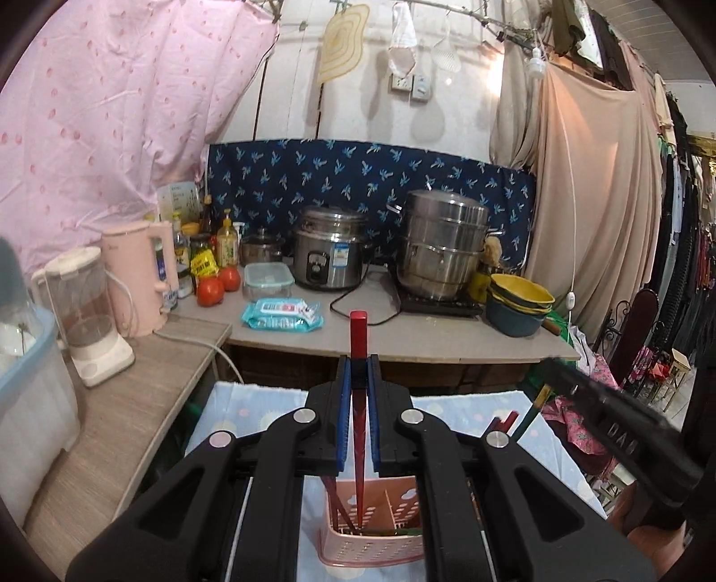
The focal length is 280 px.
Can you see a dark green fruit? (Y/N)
N

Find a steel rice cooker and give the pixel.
(334, 260)

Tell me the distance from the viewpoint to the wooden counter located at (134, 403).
31.6 centimetres

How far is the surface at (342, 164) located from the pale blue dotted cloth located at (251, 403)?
90.6 centimetres

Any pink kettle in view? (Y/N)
Y

